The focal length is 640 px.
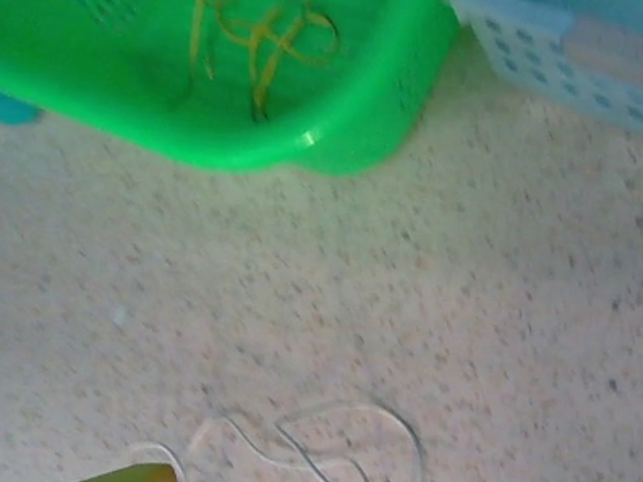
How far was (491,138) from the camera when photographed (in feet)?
0.947

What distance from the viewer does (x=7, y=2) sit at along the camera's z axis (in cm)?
35.0

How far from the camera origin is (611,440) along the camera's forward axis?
0.226 m

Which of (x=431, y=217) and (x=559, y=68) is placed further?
(x=431, y=217)

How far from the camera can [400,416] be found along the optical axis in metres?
0.267

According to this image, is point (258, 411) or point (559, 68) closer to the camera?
point (559, 68)

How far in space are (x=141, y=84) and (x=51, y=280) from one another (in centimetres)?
12.6

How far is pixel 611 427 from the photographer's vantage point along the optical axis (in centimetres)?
22.8

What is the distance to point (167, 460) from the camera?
12.32 inches

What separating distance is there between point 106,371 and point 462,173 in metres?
0.212

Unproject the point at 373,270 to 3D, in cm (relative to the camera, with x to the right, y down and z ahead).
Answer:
(2.5, 1.4, 29.5)

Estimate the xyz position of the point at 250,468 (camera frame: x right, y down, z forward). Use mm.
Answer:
(-32, 104, 291)

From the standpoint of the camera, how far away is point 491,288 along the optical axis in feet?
0.873

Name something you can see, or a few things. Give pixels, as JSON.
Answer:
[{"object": "cables", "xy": [321, 473]}]

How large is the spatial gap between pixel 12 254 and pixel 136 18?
0.535 ft

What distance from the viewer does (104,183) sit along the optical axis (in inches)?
15.52

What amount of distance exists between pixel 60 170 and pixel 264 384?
208 mm

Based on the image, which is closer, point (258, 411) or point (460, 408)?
point (460, 408)
